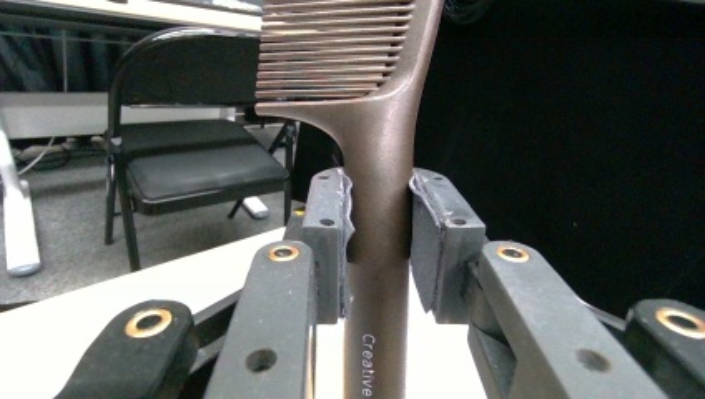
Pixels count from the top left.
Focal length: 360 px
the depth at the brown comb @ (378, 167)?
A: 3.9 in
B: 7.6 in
A
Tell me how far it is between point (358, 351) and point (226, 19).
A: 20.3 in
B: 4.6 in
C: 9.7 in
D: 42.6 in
D
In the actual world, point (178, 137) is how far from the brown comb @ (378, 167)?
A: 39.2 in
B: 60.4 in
A
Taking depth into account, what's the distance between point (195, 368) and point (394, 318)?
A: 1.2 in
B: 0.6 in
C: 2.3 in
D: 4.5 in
C
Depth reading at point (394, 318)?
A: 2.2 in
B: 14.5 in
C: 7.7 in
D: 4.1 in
D
